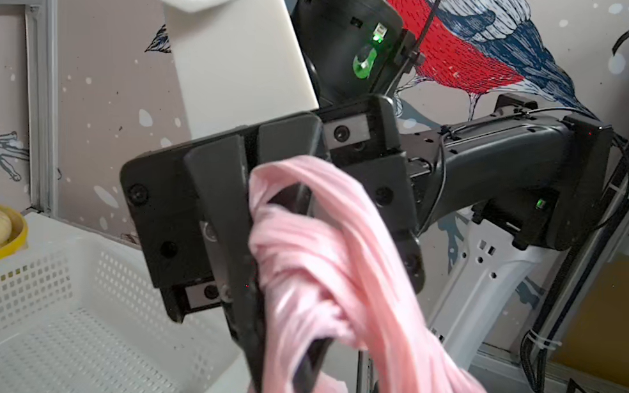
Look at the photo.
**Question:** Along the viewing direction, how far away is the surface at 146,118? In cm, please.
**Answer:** Around 80.5cm.

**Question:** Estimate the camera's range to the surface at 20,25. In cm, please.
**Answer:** The surface at 20,25 sits about 74.2cm away.

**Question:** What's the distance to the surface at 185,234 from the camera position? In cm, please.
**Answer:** About 15.1cm.

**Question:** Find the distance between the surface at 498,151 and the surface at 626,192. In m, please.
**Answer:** ~0.478m

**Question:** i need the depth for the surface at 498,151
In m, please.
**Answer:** 0.347m or so.

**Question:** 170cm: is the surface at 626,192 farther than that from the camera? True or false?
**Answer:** false

